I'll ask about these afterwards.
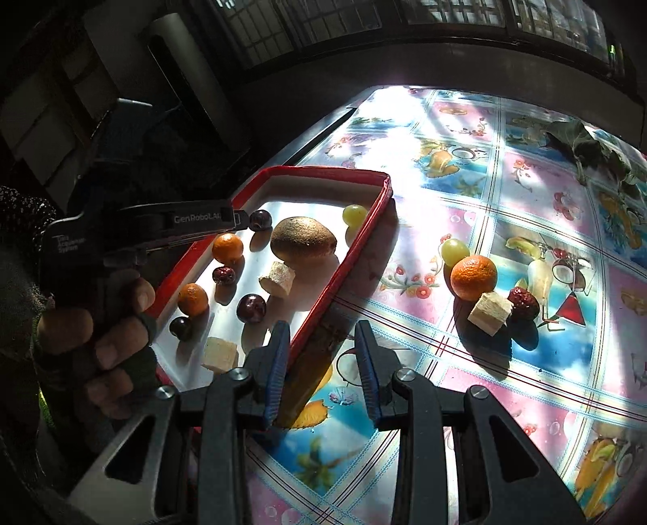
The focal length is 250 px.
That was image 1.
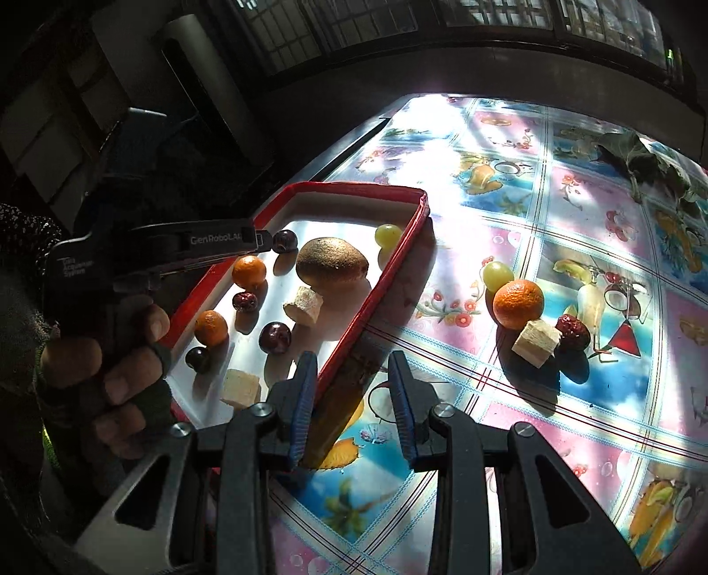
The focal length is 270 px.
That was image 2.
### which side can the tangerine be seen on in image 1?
right

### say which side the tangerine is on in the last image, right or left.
right

